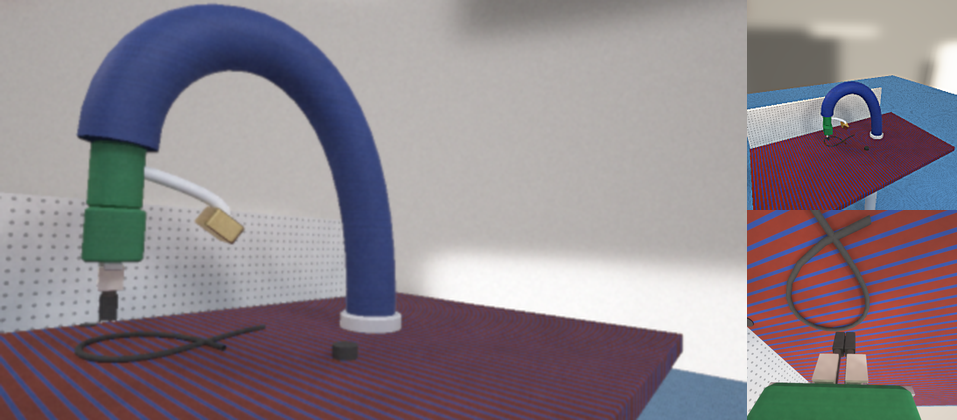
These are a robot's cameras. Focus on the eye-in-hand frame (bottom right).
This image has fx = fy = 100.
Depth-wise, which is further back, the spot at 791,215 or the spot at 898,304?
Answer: the spot at 898,304
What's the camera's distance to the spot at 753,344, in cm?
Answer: 32.9 cm
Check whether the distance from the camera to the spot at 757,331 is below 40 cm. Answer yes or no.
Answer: yes
